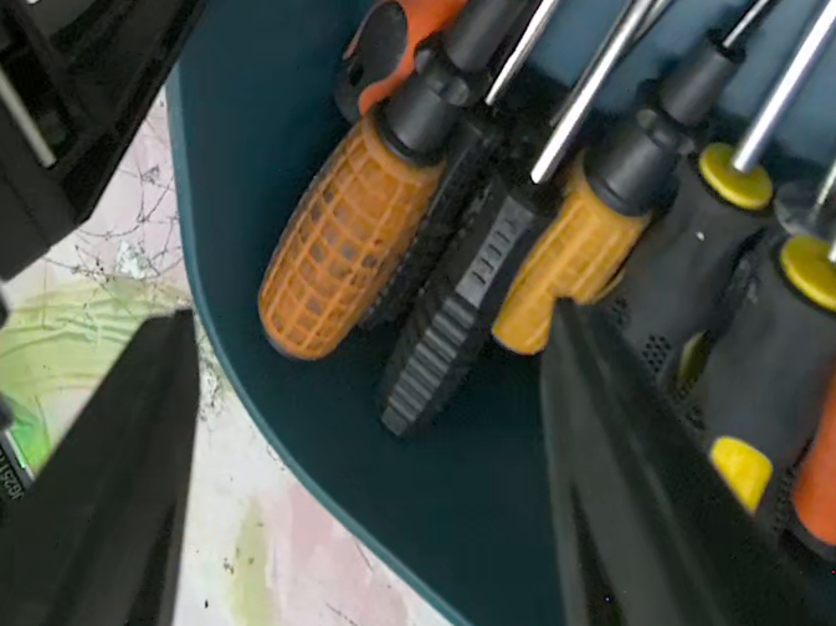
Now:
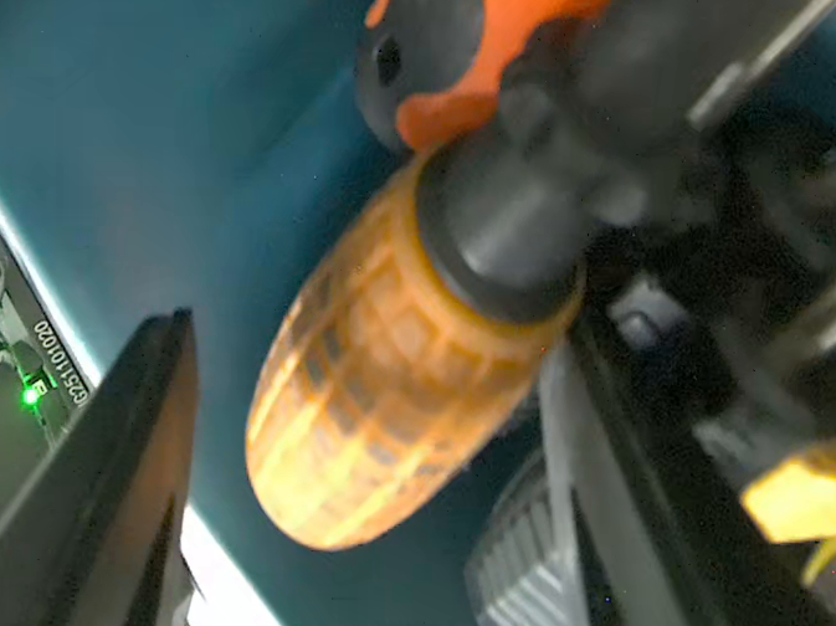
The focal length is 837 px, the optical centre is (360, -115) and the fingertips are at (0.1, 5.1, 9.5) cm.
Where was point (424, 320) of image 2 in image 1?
[376, 166]
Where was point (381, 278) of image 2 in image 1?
[356, 153]
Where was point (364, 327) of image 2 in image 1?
[345, 182]
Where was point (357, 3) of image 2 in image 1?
[338, 49]
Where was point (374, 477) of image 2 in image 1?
[342, 270]
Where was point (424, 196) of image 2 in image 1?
[377, 114]
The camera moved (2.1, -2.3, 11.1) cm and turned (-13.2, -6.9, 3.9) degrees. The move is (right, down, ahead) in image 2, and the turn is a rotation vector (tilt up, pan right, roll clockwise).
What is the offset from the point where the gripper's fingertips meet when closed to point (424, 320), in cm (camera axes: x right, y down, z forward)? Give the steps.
Same point in image 1: (376, 166)
Lens distortion: small
Corrected for the turn = (376, 166) rotated by (13.2, 6.9, -3.9) degrees = (487, -40)
Shift in y = -40 - 320 = -360 px
Pixels from centre = -40 - (-115) = 75 px
Depth = (focal length * move down - pixels from centre * move ahead) / shift = (837 * (-2.3) - 75 * 11.1) / (-360) = (-1925.1 - 832.5) / (-360) = -2757.6 / (-360) = 7.7 cm
Right of the camera: about 0.6 cm
Down from the camera: about 3.7 cm
Offset = (right, down, depth) - fingertips = (0.6, 3.7, 7.7) - (0.1, 5.1, 9.5) = (0.5, -1.4, -1.8) cm
Is that point where the fingertips would close? no
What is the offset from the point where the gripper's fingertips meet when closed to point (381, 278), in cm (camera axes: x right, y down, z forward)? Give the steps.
Same point in image 1: (356, 153)
Lens distortion: small
Corrected for the turn = (356, 153) rotated by (13.2, 6.9, -3.9) degrees = (467, -51)
Shift in y = -51 - 278 = -329 px
Pixels from centre = -51 - (-115) = 64 px
Depth = (focal length * move down - pixels from centre * move ahead) / shift = (837 * (-2.3) - 64 * 11.1) / (-329) = (-1925.1 - 710.4) / (-329) = -2635.5 / (-329) = 8.0 cm
Right of the camera: about 0.2 cm
Down from the camera: about 3.5 cm
Offset = (right, down, depth) - fingertips = (0.2, 3.5, 8.0) - (0.1, 5.1, 9.5) = (0.1, -1.6, -1.5) cm
Is that point where the fingertips would close? no
